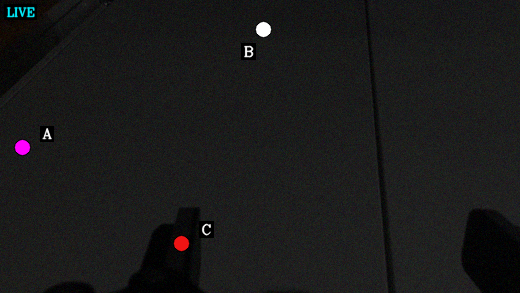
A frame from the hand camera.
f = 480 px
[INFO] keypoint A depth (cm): 71.5
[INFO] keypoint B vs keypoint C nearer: keypoint C
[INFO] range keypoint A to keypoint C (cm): 67.5
